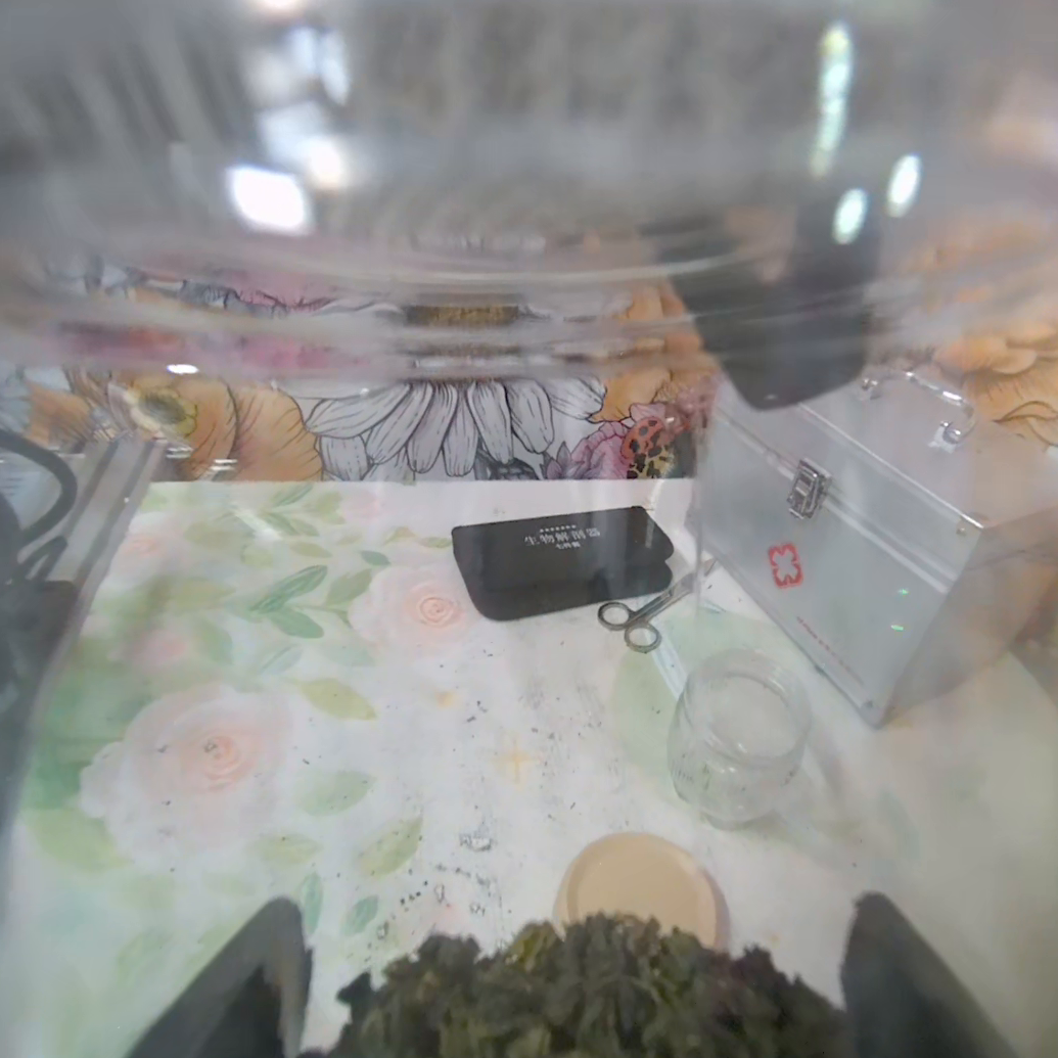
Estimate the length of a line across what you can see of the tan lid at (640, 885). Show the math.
Physical span ≈ 8.1 cm
Edge pixels: (566, 874), (719, 897)
Apparent span = sqrt((719 - 566)^2 + (897 - 874)^2) = 155 px
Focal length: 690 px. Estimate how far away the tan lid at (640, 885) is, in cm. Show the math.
Distance from the camera = focal length * physical span / apparent span = 690 * 8.1 / 155 = 36.1 cm
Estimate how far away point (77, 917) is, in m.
0.314
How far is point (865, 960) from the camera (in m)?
0.086
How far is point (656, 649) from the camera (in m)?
0.515
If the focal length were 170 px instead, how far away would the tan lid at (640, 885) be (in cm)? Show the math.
Distance from the camera = focal length * physical span / apparent span = 170 * 8.1 / 155 = 8.9 cm
